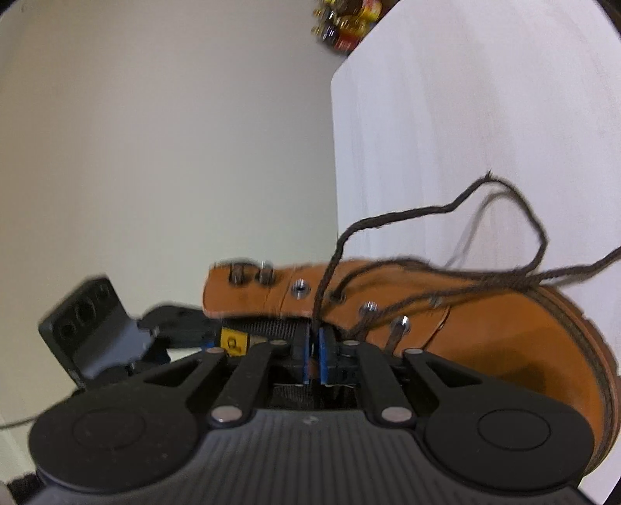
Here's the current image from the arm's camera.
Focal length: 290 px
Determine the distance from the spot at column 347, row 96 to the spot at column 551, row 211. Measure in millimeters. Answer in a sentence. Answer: That's roughly 287 mm.
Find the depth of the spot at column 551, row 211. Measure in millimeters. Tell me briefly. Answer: Somewhere near 108 mm.
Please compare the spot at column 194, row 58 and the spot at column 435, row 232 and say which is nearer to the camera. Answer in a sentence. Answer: That's the spot at column 435, row 232.
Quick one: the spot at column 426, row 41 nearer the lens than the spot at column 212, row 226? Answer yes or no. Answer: Yes
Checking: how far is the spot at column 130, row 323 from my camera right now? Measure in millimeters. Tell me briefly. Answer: 189 mm, roughly.
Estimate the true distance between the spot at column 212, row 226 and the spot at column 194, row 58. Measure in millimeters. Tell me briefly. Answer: Estimated: 890 mm.
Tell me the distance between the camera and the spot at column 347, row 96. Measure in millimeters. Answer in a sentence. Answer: It's about 312 mm away.
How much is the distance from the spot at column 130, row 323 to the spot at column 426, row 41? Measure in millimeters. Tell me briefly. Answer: Approximately 333 mm.
